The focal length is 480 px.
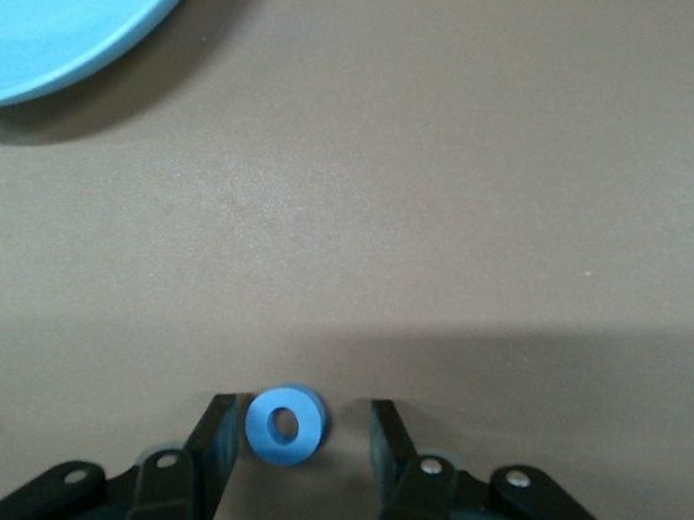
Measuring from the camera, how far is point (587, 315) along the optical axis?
6.09 inches

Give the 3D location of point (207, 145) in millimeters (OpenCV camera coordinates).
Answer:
(-50, -41, 170)

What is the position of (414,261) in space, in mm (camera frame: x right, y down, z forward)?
(22, 0, 161)

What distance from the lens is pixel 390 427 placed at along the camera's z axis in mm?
136

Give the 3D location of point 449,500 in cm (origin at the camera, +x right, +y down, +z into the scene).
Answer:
(2.3, 5.4, 10.8)

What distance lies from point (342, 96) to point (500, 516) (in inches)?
5.27

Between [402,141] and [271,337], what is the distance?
81 mm

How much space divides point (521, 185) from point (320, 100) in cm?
7.5

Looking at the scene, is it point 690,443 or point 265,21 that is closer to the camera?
point 690,443

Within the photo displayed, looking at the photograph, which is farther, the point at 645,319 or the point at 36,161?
the point at 36,161

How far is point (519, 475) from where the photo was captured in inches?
4.32

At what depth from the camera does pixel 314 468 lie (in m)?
0.16

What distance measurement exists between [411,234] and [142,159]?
101mm

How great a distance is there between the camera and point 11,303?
6.80 inches

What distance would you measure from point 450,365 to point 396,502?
0.216ft

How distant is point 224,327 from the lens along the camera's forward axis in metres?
0.17

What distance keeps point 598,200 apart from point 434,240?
55mm

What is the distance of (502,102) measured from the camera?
16.1 centimetres

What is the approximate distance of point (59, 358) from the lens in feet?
0.56

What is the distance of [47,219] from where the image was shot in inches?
6.83
